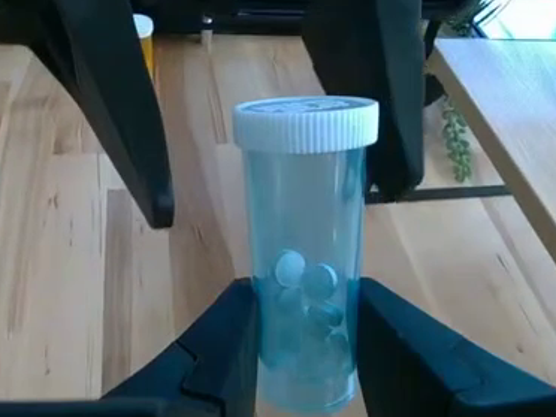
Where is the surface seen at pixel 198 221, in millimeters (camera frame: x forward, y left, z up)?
(361, 60, -10)

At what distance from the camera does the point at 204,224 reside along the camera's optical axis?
36.0 centimetres

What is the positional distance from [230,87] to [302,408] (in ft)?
1.333

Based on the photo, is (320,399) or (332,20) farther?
(332,20)

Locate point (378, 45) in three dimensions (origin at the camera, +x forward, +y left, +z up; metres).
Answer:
(0.103, -0.021, 0.034)

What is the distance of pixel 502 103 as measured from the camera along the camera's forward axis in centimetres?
26.1

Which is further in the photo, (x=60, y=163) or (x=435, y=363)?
(x=60, y=163)

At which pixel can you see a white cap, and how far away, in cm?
(307, 129), 8.4 cm

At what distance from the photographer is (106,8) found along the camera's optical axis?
0.094 meters

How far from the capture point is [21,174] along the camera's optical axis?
36.3 cm

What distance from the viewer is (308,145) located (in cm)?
8.5

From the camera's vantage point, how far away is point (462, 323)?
1.117 feet

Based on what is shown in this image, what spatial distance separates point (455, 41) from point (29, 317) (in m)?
0.311

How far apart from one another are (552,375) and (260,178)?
32.2 cm

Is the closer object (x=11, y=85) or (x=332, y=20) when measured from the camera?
(x=332, y=20)

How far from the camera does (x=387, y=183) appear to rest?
0.112 m

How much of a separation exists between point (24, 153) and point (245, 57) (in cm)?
23.9

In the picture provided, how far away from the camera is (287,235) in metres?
0.092
